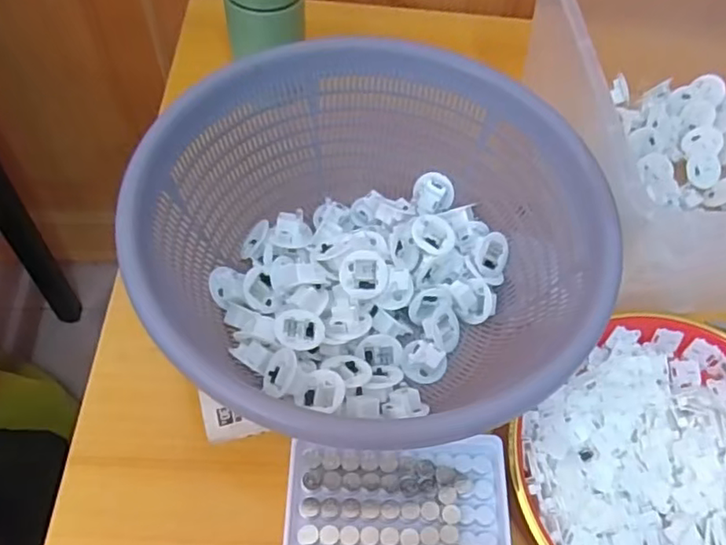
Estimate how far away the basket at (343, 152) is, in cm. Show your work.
Edge pixels: (116, 244), (621, 244)
Actual span ≈ 33.7 cm
Apparent span = 621 - 116 = 505 px
Focal length ≈ 610 px
Distance from the camera = focal length × actual span / apparent span = 610 × 33.7 / 505 = 40.7 cm
